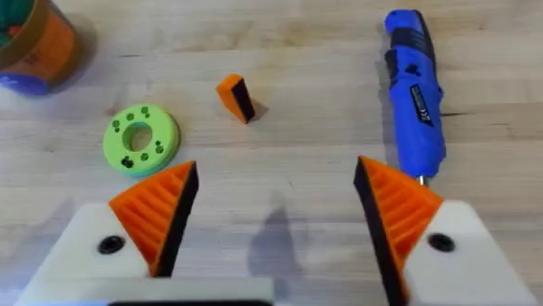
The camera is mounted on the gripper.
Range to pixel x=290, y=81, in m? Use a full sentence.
The camera is separated from pixel x=290, y=81 by 0.431 metres.
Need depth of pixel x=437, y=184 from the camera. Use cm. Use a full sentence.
The distance between the lens and pixel x=437, y=184 is 37.4 centimetres.
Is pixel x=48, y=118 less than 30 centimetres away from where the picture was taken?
Nope.
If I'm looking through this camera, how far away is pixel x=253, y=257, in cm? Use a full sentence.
Seen from the camera, pixel x=253, y=257 lies at a depth of 37.0 centimetres.
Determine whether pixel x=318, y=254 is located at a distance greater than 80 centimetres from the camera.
Nope.
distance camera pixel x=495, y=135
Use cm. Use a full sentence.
The camera is separated from pixel x=495, y=135 by 38.3 centimetres.
